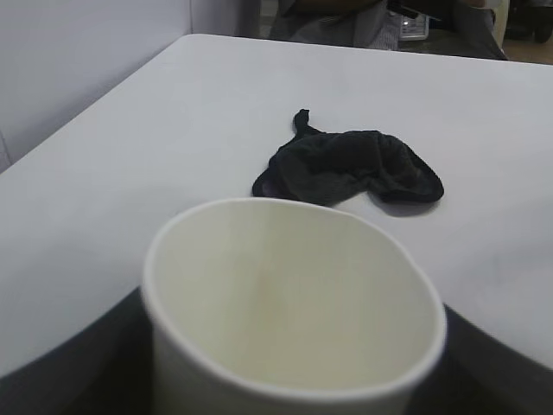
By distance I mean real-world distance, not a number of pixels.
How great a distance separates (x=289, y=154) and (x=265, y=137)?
8.1cm

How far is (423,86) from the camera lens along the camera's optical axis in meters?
0.52

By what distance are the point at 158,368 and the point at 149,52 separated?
0.53m

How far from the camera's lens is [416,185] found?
329 mm

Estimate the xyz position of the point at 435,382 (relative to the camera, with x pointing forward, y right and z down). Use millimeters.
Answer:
(84, 29, 35)

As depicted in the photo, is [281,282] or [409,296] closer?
[409,296]

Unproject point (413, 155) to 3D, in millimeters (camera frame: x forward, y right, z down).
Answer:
(349, 103, -32)

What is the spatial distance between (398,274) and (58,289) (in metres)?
0.22

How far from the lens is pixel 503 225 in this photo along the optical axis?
1.040 ft

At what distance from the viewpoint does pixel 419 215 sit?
32.6 cm

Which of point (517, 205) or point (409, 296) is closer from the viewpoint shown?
point (409, 296)

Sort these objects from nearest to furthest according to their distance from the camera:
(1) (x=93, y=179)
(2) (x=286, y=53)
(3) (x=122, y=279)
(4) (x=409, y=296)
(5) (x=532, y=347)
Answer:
(4) (x=409, y=296), (5) (x=532, y=347), (3) (x=122, y=279), (1) (x=93, y=179), (2) (x=286, y=53)

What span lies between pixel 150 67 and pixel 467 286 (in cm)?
44.3

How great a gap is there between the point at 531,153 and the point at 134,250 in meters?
0.34

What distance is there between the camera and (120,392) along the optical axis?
8.0cm

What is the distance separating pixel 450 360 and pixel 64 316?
22.9 centimetres

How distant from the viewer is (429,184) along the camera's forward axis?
332 mm

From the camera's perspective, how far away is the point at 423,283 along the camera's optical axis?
0.345ft

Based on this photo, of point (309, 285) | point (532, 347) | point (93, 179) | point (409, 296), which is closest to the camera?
point (409, 296)

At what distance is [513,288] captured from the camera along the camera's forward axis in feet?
0.88

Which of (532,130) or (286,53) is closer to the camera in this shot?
(532,130)

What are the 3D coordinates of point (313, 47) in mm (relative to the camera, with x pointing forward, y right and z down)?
(630, 44, -210)

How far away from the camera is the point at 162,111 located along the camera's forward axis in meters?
0.45
